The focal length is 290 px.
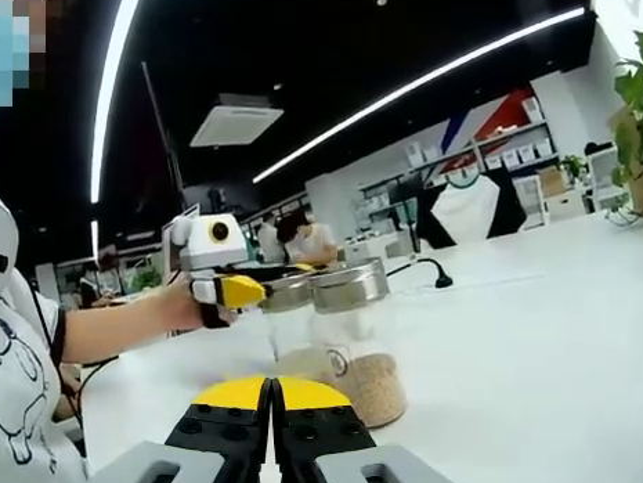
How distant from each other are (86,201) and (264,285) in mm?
5463

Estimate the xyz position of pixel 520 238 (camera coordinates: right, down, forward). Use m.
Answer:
(0.633, -0.010, 0.762)

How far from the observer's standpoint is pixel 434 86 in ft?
13.348

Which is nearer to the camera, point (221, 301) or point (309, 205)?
point (221, 301)

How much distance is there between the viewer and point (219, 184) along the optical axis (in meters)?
2.209

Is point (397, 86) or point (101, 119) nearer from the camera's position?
point (101, 119)

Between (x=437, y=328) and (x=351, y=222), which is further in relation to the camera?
(x=351, y=222)

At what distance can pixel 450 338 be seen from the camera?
1.002ft

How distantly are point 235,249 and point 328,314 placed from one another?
19.5 centimetres

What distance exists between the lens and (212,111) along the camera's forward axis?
2.817 meters

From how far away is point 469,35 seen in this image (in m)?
2.645

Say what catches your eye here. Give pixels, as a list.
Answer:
- white table [551, 328]

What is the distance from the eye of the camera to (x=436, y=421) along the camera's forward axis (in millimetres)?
170

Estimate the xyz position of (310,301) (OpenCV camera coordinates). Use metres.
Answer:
(-0.008, 0.048, 0.232)

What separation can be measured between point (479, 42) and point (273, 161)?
380.3cm

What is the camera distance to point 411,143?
16.800 feet

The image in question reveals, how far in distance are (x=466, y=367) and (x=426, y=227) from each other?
1045 millimetres

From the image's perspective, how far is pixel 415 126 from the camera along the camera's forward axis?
5.086 metres
